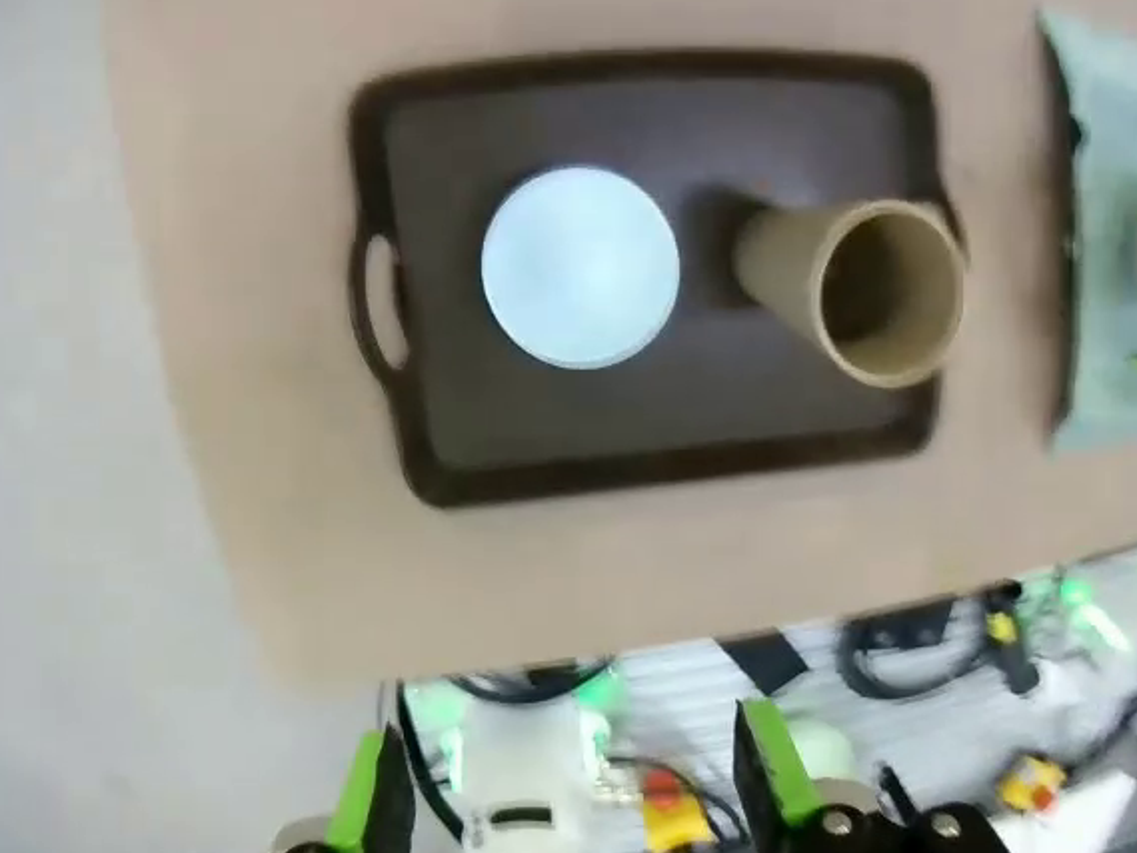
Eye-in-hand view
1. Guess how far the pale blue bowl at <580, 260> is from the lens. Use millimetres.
418 mm
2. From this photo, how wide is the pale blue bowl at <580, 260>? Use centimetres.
11.5 cm
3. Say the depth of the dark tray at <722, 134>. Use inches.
16.8 in
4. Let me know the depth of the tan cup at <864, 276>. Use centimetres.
40.1 cm
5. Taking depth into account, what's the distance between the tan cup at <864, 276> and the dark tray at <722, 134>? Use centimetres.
13.1 cm
